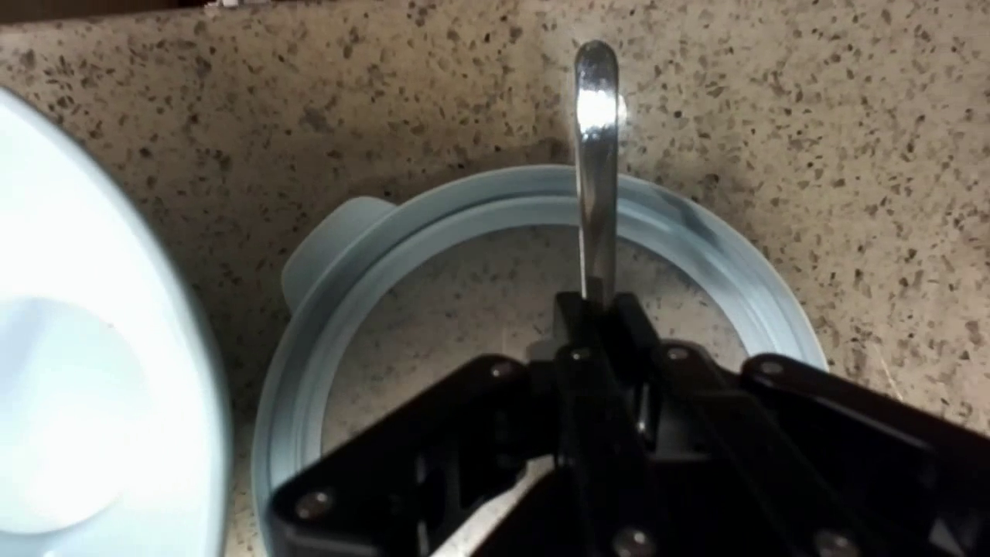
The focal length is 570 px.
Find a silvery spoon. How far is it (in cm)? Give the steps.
Location: (598, 163)
Edges: (577, 175), (616, 174)
Span in pixels = √((616 − 577)² + (175 − 174)²) = 39 px
Physical span ≈ 1.1 cm
Distance from the camera = focal length × physical span ÷ span in pixels = 570 × 1.1 ÷ 39 = 16.1 cm
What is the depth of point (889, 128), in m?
0.204
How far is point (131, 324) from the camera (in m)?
0.181
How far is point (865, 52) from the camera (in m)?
0.205
